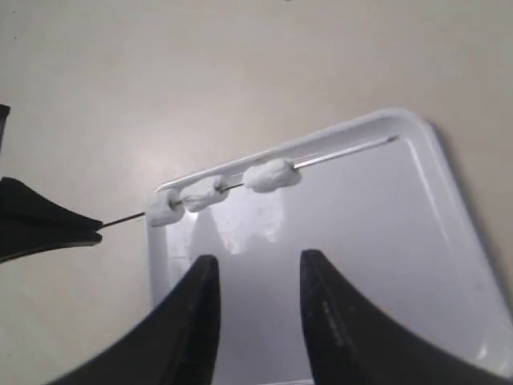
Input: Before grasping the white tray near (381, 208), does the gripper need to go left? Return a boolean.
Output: false
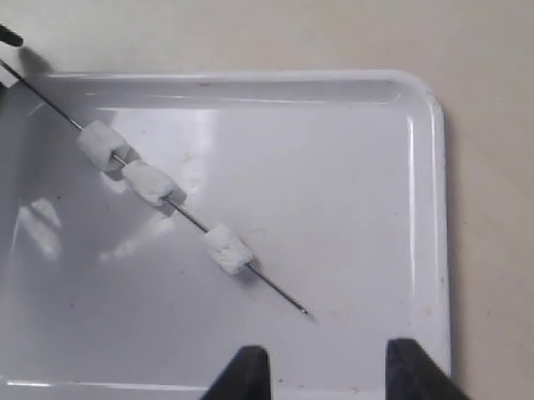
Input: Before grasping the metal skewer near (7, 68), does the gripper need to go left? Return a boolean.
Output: true
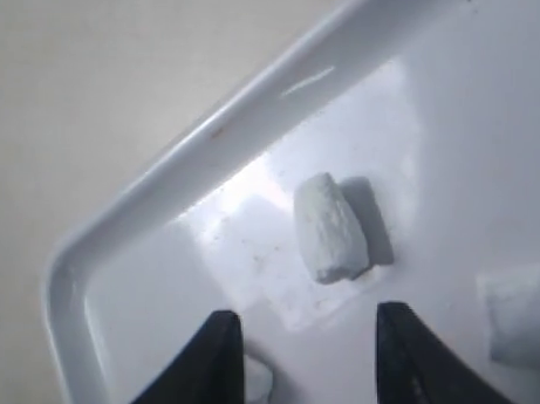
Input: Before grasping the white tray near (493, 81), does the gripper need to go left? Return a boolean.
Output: false
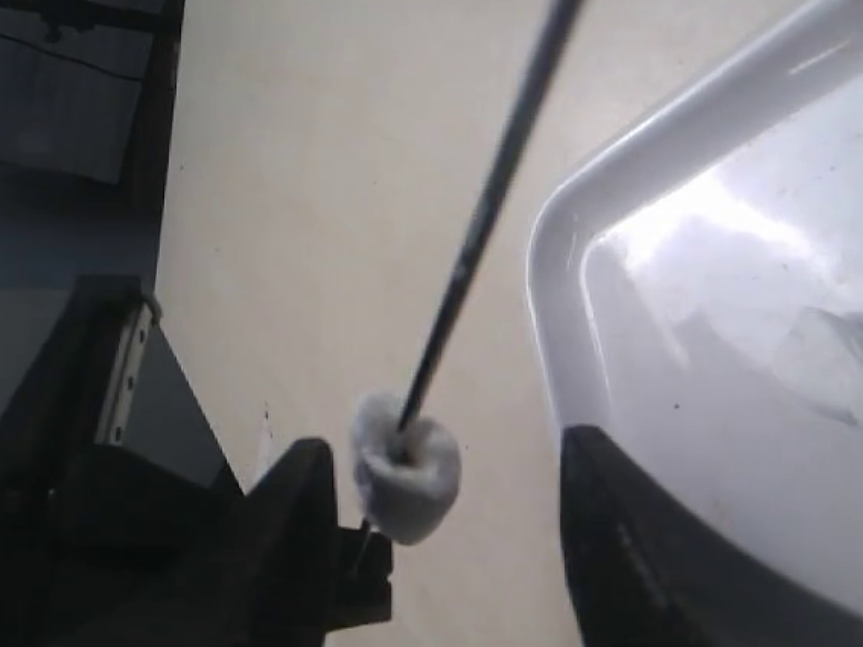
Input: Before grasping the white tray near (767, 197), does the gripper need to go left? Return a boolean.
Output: false
